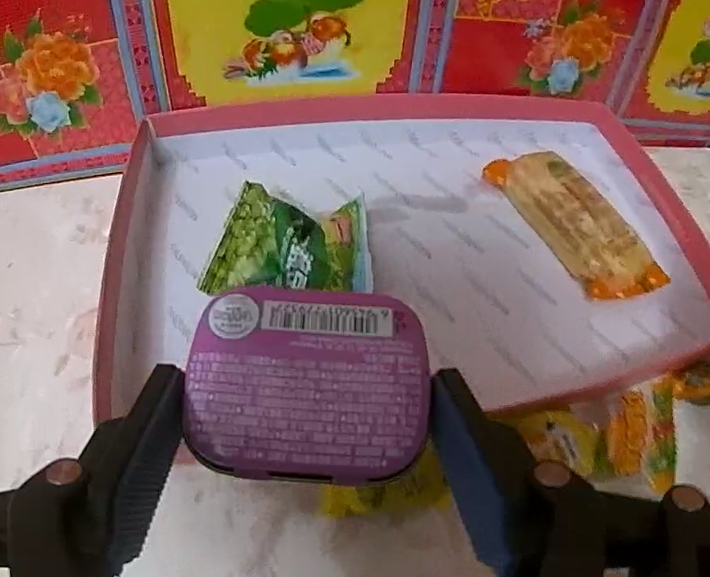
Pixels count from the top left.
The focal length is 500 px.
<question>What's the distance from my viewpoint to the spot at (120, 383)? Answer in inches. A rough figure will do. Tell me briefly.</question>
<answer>The depth of the spot at (120, 383) is 6 in.</answer>
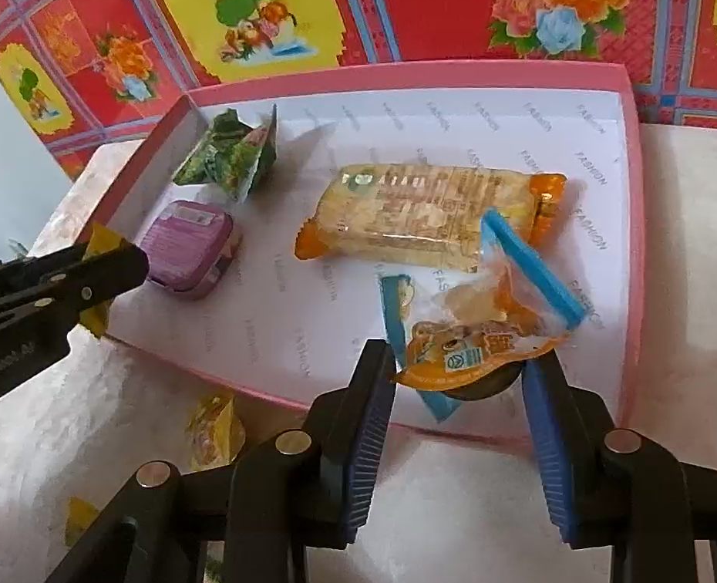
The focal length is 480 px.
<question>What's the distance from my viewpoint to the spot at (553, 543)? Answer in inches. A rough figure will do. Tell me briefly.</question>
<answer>The depth of the spot at (553, 543) is 5 in.</answer>
